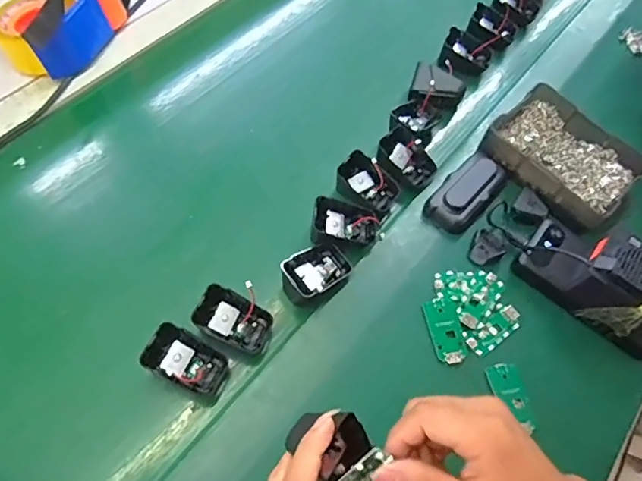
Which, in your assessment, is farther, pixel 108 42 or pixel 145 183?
pixel 108 42

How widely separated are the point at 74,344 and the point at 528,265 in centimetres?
46.3

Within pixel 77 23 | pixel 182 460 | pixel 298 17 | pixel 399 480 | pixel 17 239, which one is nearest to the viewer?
pixel 399 480

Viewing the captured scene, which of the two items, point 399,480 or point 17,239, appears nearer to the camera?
point 399,480

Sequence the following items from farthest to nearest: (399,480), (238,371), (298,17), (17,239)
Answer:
1. (298,17)
2. (17,239)
3. (238,371)
4. (399,480)

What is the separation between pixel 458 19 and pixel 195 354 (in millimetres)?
555

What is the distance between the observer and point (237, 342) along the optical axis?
0.461 meters

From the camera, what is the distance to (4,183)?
21.29 inches

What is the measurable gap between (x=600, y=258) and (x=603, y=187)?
0.133 metres

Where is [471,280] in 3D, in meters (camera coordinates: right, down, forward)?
(0.155, 0.041, 0.512)

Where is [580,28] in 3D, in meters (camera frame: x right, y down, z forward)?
(0.390, -0.319, 0.746)

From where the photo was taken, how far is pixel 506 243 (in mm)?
531

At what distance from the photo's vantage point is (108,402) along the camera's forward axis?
46.9cm

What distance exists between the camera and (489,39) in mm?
673

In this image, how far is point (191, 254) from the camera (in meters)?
0.559

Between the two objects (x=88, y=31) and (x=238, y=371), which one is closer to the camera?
(x=238, y=371)

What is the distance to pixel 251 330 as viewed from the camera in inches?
18.50

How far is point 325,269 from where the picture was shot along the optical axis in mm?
504

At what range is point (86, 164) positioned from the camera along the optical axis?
56.2 cm

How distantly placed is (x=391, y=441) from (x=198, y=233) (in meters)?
0.347

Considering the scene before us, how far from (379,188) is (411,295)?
0.399 feet

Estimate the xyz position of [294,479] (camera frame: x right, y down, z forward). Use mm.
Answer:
(-15, 134, 278)

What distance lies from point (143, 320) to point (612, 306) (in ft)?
1.519
